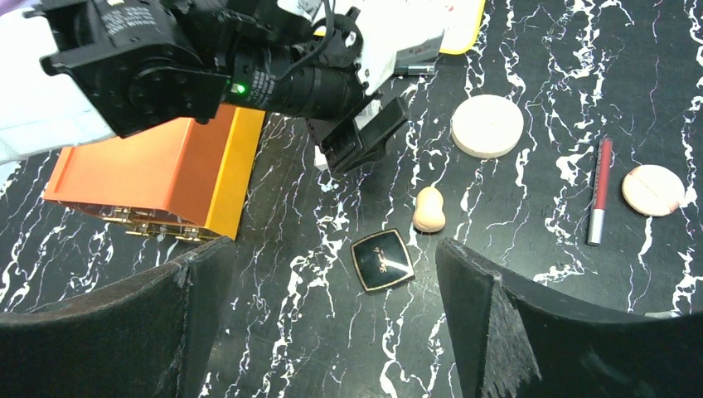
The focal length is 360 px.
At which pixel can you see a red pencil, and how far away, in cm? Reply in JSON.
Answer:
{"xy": [598, 191], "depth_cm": 41.1}

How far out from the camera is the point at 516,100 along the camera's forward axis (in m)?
0.479

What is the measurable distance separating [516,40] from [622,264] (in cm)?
32.8

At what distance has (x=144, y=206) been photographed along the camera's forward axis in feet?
1.200

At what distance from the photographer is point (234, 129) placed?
1.531ft

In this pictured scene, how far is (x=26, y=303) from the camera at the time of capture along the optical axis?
0.535 m

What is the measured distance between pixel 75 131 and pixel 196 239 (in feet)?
0.896

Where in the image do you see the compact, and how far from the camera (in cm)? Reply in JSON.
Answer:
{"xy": [382, 260], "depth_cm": 42.9}

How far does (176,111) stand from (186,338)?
164 mm

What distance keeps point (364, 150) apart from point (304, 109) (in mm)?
66

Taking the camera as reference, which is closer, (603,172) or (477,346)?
(477,346)

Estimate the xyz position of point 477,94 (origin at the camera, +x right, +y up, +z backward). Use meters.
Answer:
(0.173, 0.149, -0.493)

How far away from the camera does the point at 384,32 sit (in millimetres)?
276

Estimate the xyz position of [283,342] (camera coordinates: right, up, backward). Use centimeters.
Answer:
(-8.5, -17.2, -43.9)

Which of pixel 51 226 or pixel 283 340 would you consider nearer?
pixel 283 340

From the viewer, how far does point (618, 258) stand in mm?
394

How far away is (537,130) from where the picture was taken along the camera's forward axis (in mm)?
460

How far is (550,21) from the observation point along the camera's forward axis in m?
0.506

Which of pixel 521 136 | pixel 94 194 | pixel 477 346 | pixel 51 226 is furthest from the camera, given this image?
pixel 51 226
